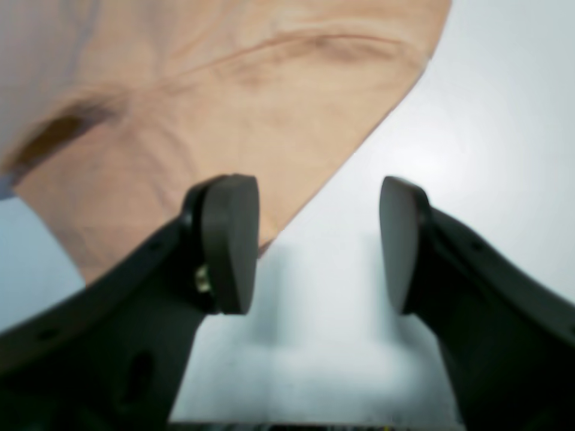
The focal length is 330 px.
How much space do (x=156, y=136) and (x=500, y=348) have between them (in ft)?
0.595

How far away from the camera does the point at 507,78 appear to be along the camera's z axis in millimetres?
135

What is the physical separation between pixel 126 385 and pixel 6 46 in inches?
11.12

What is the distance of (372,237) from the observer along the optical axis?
5.77 inches

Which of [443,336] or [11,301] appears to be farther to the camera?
[11,301]

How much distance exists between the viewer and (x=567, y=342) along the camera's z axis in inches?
1.78

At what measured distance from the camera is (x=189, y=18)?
0.625ft

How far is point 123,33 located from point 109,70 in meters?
0.027

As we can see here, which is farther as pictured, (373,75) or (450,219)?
(373,75)

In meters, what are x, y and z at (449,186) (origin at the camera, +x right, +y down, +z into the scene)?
(0.071, -0.013, 0.138)

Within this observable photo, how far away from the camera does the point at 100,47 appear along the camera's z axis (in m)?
0.208

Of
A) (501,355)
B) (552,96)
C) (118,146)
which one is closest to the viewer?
(501,355)

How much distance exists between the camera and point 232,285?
87mm

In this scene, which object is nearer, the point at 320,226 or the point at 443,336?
the point at 443,336

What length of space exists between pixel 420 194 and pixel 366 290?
0.246 ft

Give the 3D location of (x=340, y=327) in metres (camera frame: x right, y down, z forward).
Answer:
(0.024, 0.051, 0.147)

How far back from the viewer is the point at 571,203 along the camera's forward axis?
0.403 ft

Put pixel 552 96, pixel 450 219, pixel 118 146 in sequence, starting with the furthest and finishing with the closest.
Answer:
1. pixel 118 146
2. pixel 552 96
3. pixel 450 219

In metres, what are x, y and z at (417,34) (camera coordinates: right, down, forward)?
(0.060, -0.084, 0.147)

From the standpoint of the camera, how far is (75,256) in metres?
0.192

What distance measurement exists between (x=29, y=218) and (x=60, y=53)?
10.7 cm

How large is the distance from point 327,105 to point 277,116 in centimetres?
2.6

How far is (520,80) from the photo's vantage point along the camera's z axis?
0.133 meters
